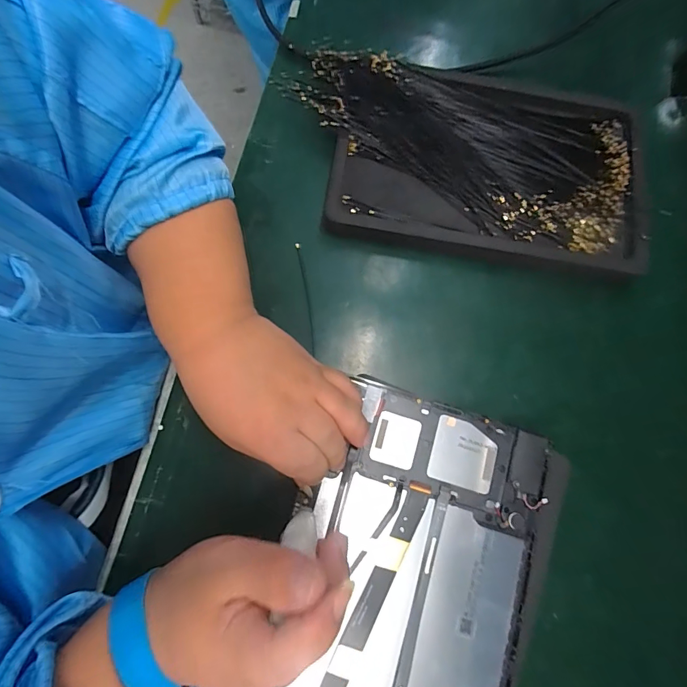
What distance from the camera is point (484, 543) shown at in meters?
0.256

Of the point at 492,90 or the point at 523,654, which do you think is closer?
the point at 523,654

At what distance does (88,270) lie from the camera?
21.4 cm

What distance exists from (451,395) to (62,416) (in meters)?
0.246

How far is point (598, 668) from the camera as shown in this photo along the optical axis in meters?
0.265

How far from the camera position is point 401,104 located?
1.075ft

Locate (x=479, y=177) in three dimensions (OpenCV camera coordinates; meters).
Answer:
(0.108, -0.132, 0.324)

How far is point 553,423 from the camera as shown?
0.299 m

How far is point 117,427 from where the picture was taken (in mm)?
247

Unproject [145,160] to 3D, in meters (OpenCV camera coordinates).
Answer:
(-0.105, -0.097, 0.214)

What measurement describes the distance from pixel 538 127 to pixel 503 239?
0.347 feet

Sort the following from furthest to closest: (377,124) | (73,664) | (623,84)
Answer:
(623,84) > (377,124) > (73,664)

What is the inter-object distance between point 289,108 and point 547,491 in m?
0.339

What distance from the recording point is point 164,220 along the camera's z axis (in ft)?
0.738

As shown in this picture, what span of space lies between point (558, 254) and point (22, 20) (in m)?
0.336

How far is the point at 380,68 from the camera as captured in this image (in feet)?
1.085

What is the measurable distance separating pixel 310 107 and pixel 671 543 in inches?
16.47

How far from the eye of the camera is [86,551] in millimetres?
249

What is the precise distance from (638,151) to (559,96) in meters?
0.079

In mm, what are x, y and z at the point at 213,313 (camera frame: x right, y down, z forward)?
(-72, -17, 225)

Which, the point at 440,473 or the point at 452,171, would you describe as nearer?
the point at 440,473

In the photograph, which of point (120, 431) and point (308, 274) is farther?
point (308, 274)

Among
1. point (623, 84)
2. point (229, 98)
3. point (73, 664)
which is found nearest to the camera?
point (73, 664)
